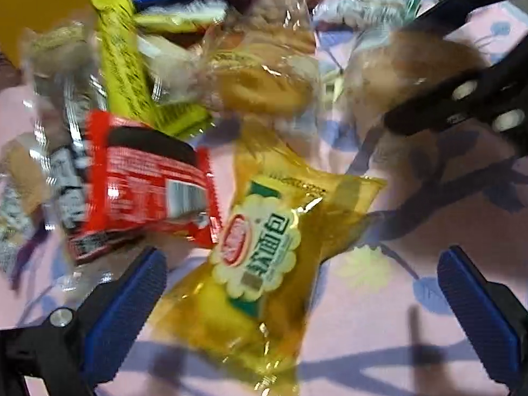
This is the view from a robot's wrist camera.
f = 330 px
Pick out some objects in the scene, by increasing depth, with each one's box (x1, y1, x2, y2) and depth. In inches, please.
red snack packet: [85, 110, 222, 249]; 5.3 in
yellow packaged bread: [209, 32, 318, 118]; 6.6 in
yellow snack bar: [134, 0, 228, 33]; 7.7 in
yellow snack bar: [155, 102, 213, 139]; 7.9 in

